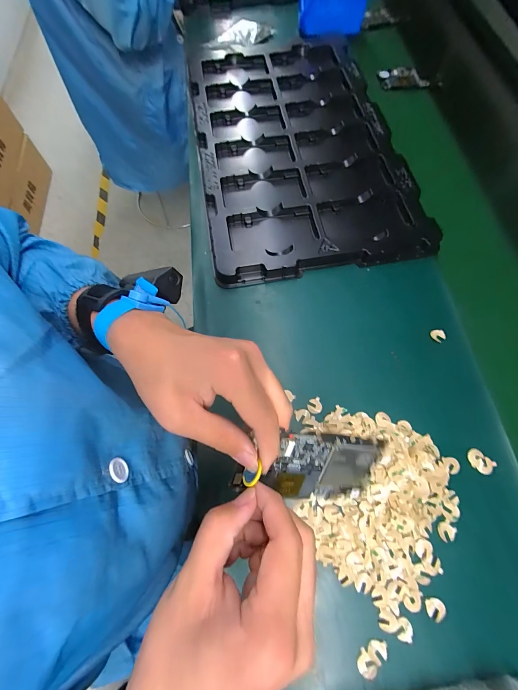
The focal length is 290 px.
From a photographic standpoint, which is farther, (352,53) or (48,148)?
(48,148)

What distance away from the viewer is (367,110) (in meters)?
0.523

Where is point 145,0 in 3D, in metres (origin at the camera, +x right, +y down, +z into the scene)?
(-0.246, -0.745, 0.638)

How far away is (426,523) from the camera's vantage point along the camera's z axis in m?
0.311

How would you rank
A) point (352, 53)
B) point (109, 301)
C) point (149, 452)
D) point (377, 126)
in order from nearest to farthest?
point (109, 301) < point (149, 452) < point (377, 126) < point (352, 53)

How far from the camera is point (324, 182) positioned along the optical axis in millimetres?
491

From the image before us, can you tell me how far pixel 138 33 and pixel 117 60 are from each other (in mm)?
140

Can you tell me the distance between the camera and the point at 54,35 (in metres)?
0.768

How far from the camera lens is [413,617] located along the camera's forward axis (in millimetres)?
286

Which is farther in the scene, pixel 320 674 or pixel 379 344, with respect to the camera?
pixel 379 344

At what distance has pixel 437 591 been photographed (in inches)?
11.52

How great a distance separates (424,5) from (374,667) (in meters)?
1.048

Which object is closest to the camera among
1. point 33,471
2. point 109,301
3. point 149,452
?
point 33,471

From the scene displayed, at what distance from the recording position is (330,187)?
47.8 cm

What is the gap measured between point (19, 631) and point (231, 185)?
21.08 inches

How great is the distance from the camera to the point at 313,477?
0.797 feet

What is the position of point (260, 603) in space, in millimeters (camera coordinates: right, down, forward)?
(1, 132, 150)

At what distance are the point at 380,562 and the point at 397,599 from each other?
0.032 m

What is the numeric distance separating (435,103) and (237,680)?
880 mm

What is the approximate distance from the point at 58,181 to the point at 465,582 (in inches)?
78.85

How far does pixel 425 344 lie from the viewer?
1.274ft

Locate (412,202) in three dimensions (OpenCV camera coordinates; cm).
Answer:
(23.7, -21.9, 45.3)
